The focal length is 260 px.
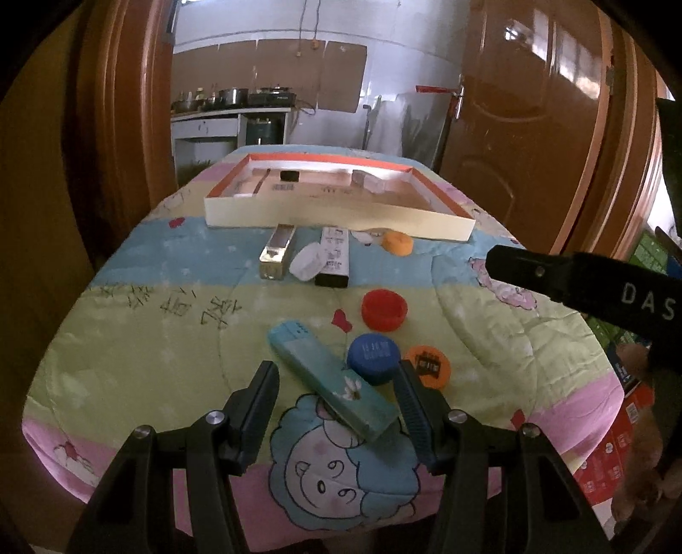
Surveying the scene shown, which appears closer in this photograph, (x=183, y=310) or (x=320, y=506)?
(x=320, y=506)

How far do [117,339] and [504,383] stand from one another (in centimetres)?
26.3

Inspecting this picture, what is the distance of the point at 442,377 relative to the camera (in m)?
0.132

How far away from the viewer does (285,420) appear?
0.387 ft

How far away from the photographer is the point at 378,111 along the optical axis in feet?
4.206

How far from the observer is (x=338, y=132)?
1870 millimetres

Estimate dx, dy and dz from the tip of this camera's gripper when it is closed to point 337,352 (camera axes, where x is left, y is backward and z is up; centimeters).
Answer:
(0.0, -2.3, 0.2)

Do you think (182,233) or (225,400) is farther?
(182,233)

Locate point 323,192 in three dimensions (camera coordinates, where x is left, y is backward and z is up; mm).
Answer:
(20, -332, 141)

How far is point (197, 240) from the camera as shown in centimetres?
22.1

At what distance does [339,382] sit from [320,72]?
2.334m

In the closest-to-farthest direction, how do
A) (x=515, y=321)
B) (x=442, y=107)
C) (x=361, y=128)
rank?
1. (x=515, y=321)
2. (x=442, y=107)
3. (x=361, y=128)

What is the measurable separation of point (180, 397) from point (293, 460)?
68 mm

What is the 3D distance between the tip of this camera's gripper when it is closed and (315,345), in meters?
0.020

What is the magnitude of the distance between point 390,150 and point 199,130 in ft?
4.214

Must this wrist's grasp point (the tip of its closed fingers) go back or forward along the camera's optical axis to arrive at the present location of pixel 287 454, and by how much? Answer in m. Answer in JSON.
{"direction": "back", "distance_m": 0.026}

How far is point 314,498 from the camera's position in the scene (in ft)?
0.293

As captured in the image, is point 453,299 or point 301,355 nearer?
point 301,355

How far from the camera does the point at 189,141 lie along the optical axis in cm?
150.6

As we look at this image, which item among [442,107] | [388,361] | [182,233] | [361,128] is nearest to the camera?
[388,361]

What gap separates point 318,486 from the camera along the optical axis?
94 millimetres

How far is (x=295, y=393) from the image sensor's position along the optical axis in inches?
5.11

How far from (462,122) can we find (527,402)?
1.210 metres

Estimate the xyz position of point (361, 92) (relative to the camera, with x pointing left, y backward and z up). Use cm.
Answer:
(-19.4, -167.8, 170.4)

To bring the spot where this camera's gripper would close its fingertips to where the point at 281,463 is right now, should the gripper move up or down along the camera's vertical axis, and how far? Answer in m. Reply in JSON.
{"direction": "down", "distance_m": 0.041}

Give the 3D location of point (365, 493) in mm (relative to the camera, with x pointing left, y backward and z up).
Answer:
(-12, -94, -88)

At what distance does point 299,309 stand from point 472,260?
20.0 centimetres
